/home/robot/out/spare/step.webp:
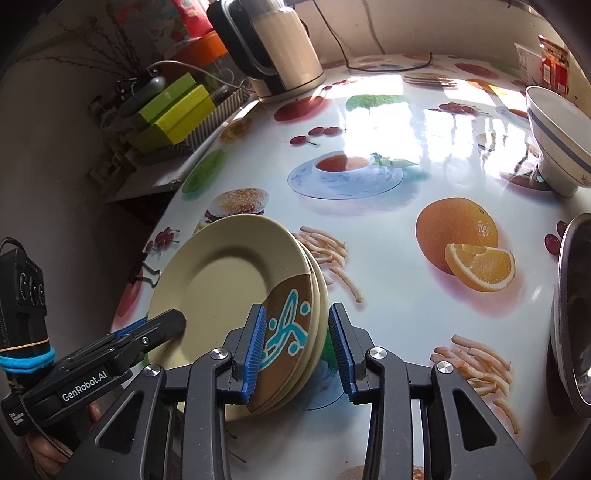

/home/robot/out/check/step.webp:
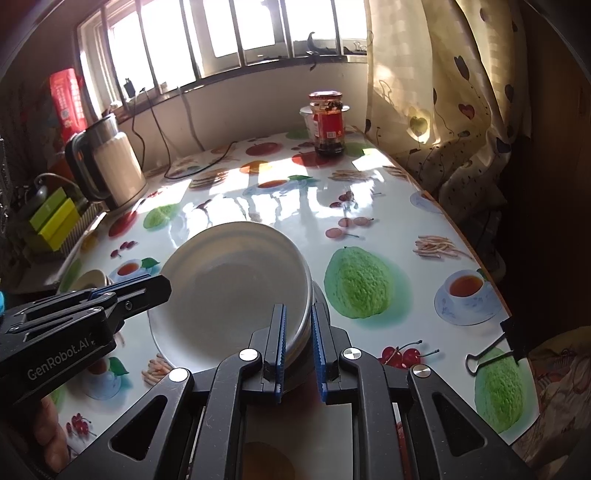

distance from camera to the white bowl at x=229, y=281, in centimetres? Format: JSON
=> {"estimate_cm": 15.9}
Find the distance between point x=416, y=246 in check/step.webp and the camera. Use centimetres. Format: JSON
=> {"estimate_cm": 24.6}
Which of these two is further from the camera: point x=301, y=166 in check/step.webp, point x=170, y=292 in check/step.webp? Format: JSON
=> {"estimate": "point x=301, y=166 in check/step.webp"}
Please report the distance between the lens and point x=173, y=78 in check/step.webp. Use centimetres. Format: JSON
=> {"estimate_cm": 46.6}
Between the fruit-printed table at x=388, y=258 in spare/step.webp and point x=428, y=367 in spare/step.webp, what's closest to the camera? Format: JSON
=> {"estimate": "point x=428, y=367 in spare/step.webp"}
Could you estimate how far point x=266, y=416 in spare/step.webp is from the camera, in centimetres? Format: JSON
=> {"estimate_cm": 11.7}
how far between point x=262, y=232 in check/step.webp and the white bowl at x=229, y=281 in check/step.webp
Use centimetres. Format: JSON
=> {"estimate_cm": 4.3}
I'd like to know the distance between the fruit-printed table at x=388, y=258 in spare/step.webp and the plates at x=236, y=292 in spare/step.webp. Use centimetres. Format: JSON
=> {"estimate_cm": 10.3}
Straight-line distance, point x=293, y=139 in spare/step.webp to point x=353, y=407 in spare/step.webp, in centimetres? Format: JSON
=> {"estimate_cm": 27.3}
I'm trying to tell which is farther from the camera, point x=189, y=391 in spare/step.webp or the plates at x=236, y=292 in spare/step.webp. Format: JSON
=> {"estimate": "plates at x=236, y=292 in spare/step.webp"}
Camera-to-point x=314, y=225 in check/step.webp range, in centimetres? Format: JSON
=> {"estimate_cm": 29.6}
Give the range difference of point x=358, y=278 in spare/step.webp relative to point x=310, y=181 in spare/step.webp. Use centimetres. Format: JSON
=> {"estimate_cm": -6.2}
